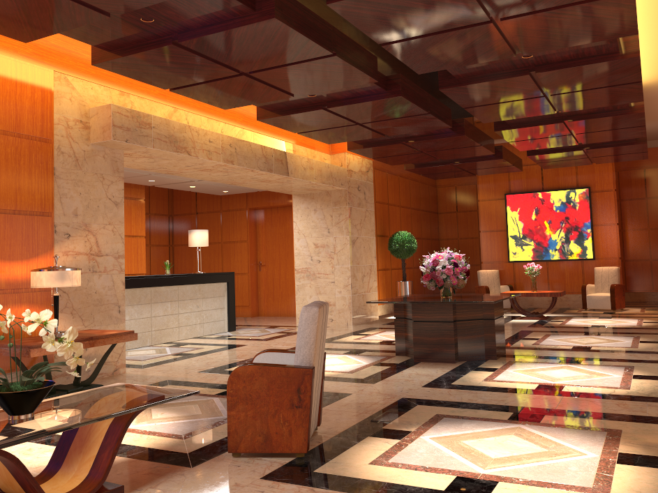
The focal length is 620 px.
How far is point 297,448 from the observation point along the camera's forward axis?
3.96m

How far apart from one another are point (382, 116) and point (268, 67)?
2638 mm

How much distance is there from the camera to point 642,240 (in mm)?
16145

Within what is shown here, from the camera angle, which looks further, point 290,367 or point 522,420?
point 522,420

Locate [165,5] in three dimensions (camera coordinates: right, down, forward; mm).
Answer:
(-1333, -1964, 4961)

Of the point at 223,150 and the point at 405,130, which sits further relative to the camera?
the point at 405,130

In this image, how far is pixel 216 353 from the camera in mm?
8953

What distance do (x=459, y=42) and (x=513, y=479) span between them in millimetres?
3951

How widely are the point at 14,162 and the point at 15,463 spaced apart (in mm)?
4255

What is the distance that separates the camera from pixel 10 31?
5.13m

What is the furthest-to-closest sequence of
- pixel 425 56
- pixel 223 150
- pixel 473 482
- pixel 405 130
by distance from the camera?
pixel 405 130
pixel 223 150
pixel 425 56
pixel 473 482

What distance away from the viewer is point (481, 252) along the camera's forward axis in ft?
52.3

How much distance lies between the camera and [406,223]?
1627 cm

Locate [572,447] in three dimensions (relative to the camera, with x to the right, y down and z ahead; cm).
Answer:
(157, 129, 404)

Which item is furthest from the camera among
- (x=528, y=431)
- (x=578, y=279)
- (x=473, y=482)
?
(x=578, y=279)

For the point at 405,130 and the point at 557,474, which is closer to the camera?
the point at 557,474

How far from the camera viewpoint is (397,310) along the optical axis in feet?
26.9

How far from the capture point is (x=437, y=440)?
4.29 metres

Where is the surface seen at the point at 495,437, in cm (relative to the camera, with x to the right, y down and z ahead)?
(115, 131, 432)

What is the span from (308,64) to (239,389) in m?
3.60

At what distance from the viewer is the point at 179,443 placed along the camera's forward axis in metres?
4.41

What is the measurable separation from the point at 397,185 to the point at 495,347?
28.5 ft

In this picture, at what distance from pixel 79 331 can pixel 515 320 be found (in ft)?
28.2
